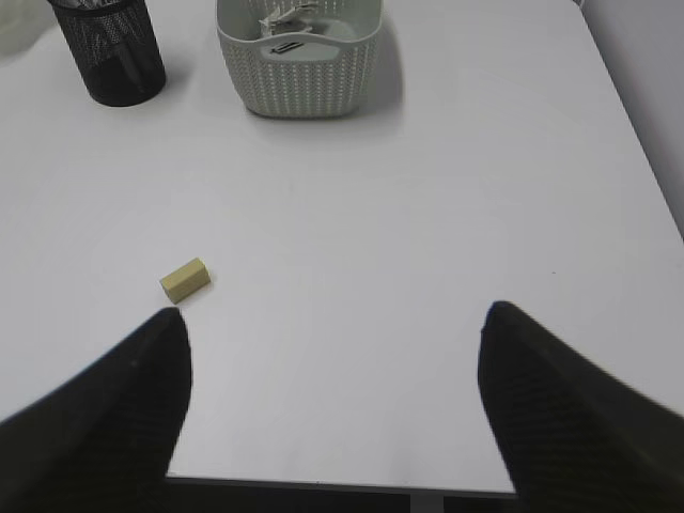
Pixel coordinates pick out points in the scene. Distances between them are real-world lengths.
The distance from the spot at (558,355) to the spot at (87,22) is 48.4 centimetres.
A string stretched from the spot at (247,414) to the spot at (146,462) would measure 24.5 centimetres.
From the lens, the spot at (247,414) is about 32.9 centimetres away.
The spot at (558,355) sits 9.4 centimetres from the camera.
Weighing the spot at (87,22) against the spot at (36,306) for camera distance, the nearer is the spot at (36,306).
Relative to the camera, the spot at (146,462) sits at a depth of 9.6 centimetres.
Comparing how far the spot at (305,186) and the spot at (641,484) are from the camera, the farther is the spot at (305,186).
